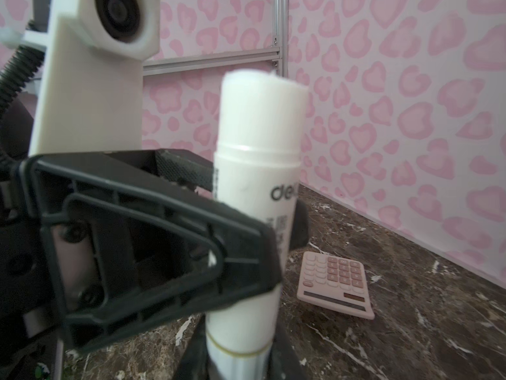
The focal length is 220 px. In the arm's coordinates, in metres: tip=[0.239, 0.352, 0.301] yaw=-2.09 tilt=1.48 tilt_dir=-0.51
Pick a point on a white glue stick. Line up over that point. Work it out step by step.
White glue stick: at (263, 100)
Spot straight below the gripper: (234, 310)
Gap right in the picture ≈ 0.015 m
Gap up in the picture ≈ 0.000 m
Picture right, in the arm's axes = (cos(yaw), sin(yaw)) = (cos(-2.09), sin(-2.09)) = (-0.496, -0.868)
Picture up, in the arm's axes = (-sin(yaw), cos(yaw)) = (0.868, -0.496)
Move = gap right × picture right + gap up × picture up = 0.015 × (-0.496, -0.868) + 0.000 × (0.868, -0.496) = (-0.007, -0.013) m
Goal = tip + move = (0.239, 0.352) + (-0.007, -0.013) = (0.232, 0.339) m
Distance to move = √((-0.007)² + (-0.013)²) = 0.015 m
Lined up to begin with (within 0.02 m)? 0.015 < 0.02, so yes
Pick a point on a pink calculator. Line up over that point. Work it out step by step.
Pink calculator: at (332, 277)
Spot straight below the gripper: (234, 310)
Gap right in the picture ≈ 0.160 m
Gap up in the picture ≈ 0.217 m
Picture right, in the arm's axes = (cos(yaw), sin(yaw)) = (cos(-2.09), sin(-2.09)) = (-0.496, -0.868)
Picture up, in the arm's axes = (-sin(yaw), cos(yaw)) = (0.868, -0.496)
Move = gap right × picture right + gap up × picture up = 0.160 × (-0.496, -0.868) + 0.217 × (0.868, -0.496) = (0.109, -0.247) m
Goal = tip + move = (0.239, 0.352) + (0.109, -0.247) = (0.348, 0.105) m
Distance to move = √(0.109² + (-0.247)²) = 0.270 m
Lined up to begin with (within 0.02 m)? 0.270 ≥ 0.02, so no
